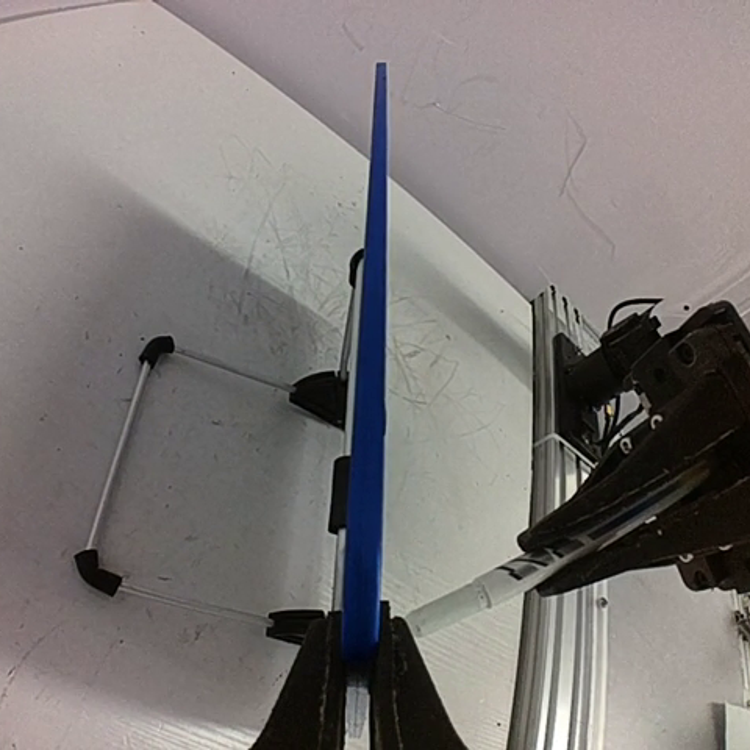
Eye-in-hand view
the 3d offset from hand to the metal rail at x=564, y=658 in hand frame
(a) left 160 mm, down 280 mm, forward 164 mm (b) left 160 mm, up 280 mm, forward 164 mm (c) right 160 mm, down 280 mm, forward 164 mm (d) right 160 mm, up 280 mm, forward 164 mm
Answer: (c)
